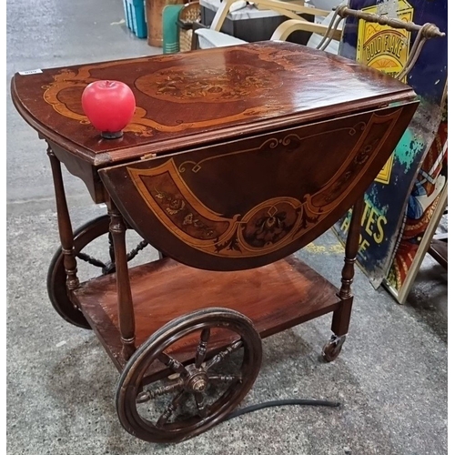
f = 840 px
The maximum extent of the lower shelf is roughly 0.57 metres.
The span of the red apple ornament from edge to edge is 0.08 metres.
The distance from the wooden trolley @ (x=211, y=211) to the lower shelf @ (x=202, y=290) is 0.37 metres.
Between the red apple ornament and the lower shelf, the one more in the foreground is the red apple ornament.
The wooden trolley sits 1.56 metres from the camera.
